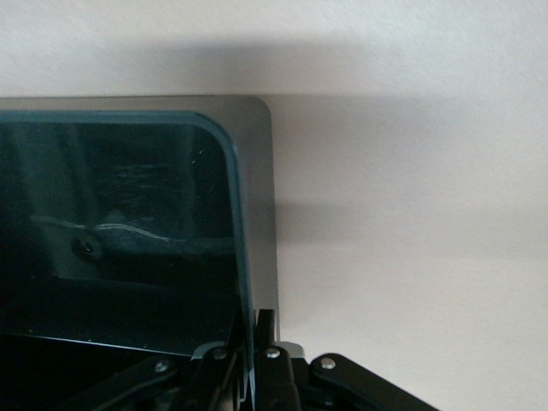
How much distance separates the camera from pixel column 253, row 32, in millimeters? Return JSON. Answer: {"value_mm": 197}
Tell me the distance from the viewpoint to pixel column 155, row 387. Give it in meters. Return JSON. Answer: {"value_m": 0.102}
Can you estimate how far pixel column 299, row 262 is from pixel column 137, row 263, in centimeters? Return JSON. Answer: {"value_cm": 12.1}
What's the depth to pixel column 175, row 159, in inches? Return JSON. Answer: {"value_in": 8.0}
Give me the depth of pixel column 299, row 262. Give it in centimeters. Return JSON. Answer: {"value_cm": 26.1}
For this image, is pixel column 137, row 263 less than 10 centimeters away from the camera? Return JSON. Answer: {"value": false}
